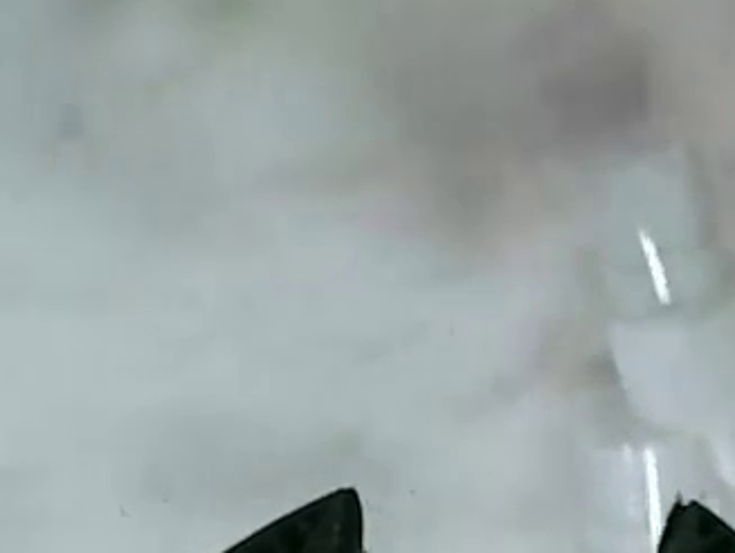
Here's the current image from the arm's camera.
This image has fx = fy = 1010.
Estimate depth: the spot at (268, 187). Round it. 15 centimeters
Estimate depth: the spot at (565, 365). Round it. 16 centimeters
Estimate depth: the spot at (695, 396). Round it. 17 centimeters
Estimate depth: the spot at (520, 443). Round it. 17 centimeters
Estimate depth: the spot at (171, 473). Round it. 17 centimeters
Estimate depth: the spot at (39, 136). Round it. 15 centimeters
